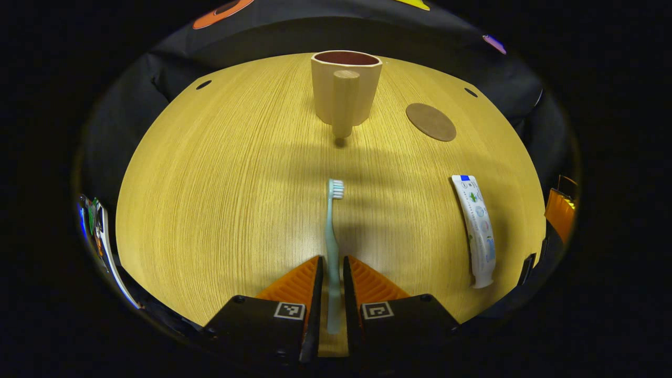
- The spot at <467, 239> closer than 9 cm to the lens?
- no
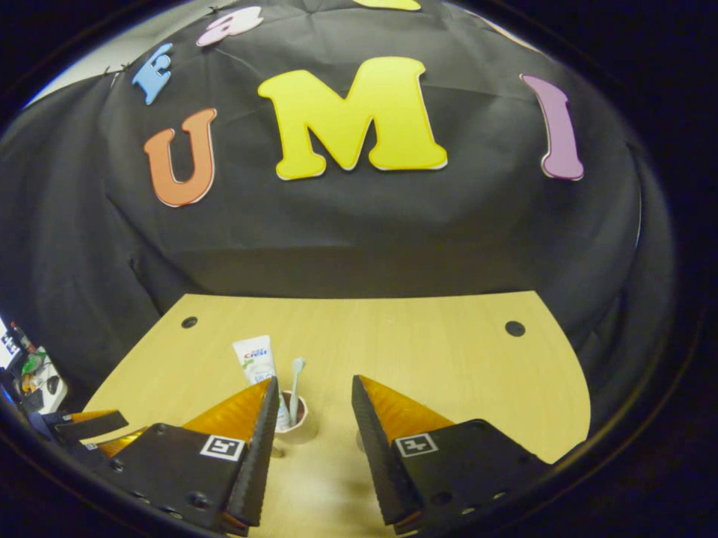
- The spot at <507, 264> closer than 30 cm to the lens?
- no
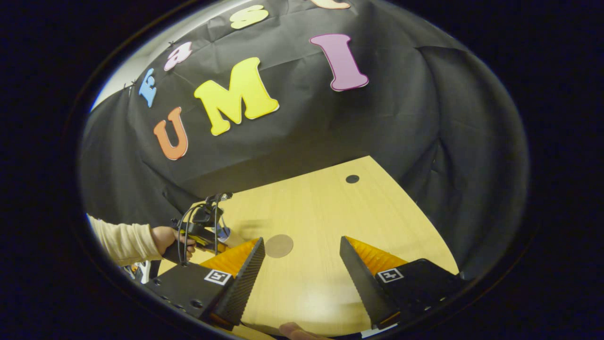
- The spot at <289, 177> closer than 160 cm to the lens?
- yes
